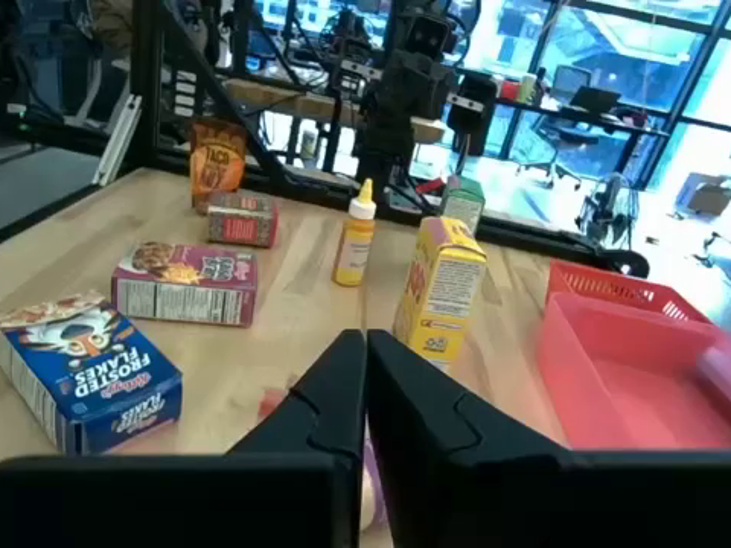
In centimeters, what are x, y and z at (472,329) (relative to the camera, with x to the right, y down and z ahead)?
(11.2, 5.9, 53.3)

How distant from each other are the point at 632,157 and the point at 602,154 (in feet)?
0.712

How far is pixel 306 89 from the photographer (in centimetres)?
170.3

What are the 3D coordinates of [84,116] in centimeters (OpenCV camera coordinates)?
(-49.5, -27.8, 82.8)

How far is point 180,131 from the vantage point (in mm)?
801

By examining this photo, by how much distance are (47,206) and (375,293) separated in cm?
40.6

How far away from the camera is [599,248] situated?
2.631ft

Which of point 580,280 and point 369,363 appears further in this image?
point 580,280

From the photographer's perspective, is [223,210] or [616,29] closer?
[223,210]

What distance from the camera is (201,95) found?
0.753 meters

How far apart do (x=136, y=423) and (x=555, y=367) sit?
34.8 centimetres

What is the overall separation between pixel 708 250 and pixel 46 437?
14.349 feet

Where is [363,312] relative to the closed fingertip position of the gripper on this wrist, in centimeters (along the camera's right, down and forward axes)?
(-0.5, 2.2, 40.4)

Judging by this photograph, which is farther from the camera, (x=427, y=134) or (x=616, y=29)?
(x=616, y=29)

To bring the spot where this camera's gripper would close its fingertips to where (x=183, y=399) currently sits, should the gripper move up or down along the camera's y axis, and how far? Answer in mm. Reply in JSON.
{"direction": "down", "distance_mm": 72}

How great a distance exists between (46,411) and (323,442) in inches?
11.72

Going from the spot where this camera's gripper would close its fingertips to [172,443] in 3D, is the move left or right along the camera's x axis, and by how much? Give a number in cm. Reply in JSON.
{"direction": "left", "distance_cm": 12.7}

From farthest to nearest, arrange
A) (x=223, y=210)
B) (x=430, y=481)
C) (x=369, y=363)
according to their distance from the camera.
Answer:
(x=223, y=210)
(x=369, y=363)
(x=430, y=481)

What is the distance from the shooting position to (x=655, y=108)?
3765mm

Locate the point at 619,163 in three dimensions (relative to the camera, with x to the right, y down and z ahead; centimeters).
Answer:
(193.6, -84.9, 393.5)

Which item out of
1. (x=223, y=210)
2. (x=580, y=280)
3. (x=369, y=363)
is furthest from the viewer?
(x=580, y=280)

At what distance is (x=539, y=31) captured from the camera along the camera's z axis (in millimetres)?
3654

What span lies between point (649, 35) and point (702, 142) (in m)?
0.884

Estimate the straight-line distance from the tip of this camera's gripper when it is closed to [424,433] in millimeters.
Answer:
45

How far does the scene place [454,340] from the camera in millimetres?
421

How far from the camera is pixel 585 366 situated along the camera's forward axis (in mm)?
398

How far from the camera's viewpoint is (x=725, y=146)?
379.2 centimetres
